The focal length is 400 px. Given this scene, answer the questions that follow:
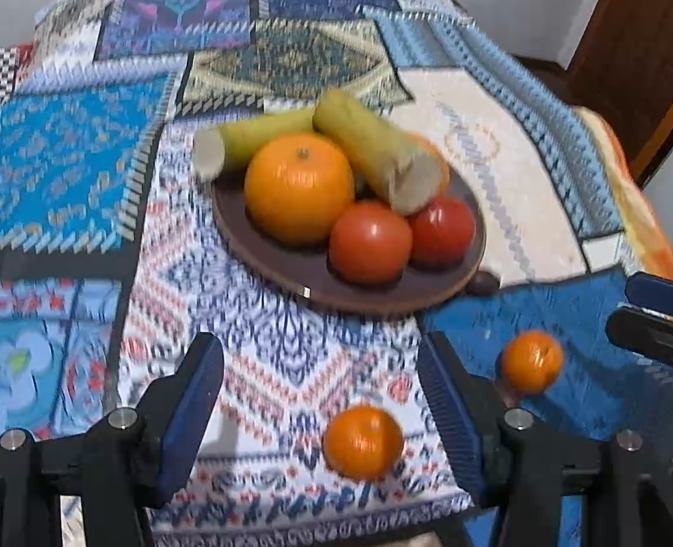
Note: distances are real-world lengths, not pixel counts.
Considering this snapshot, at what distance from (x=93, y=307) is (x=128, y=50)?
0.361 meters

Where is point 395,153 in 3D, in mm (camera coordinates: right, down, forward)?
(32, -64, 205)

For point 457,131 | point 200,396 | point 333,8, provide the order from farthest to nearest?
1. point 333,8
2. point 457,131
3. point 200,396

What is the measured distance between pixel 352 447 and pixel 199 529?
0.248 ft

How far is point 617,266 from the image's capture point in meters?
0.287

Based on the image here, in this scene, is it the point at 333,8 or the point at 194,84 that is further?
the point at 333,8

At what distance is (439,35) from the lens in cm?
46.5

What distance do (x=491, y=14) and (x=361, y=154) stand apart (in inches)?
73.56

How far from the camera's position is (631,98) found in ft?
4.822

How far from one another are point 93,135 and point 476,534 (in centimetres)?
39.0

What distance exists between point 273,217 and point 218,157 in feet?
0.177

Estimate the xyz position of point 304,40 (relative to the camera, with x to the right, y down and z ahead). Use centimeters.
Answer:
(-3.7, -28.1, 42.3)

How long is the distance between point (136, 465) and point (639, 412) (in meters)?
0.304

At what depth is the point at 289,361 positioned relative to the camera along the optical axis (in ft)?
0.658

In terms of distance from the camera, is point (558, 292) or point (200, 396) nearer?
point (200, 396)

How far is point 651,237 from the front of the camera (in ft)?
1.050

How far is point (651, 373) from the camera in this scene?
23.4cm

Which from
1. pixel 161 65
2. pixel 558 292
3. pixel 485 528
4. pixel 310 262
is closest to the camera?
pixel 485 528

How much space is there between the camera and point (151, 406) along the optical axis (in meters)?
0.080

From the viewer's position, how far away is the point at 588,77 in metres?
1.694

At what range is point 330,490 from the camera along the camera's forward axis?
161 mm

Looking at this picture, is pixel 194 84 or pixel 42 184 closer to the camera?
pixel 42 184

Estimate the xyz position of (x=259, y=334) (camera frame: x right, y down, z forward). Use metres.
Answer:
(-0.040, 0.032, 0.207)
